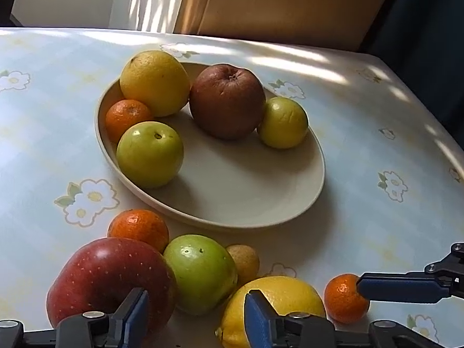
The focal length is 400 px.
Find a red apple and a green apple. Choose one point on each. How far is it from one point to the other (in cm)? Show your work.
Red apple: at (103, 270), depth ≈ 18.0 cm
Green apple: at (203, 267), depth ≈ 22.1 cm
Gap across the image ≈ 4.8 cm
Depth gap = 22.1 - 18.0 = 4.1 cm
Total distance = √(gap across the image² + depth gap²) = √(4.8² + 4.1²) = 6.3 cm
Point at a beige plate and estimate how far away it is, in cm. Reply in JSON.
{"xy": [244, 184], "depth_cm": 32.2}
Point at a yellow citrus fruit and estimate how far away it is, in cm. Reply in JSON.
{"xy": [288, 293], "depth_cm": 21.2}
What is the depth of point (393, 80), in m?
0.567
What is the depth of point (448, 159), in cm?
46.4
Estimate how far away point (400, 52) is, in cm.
61.1
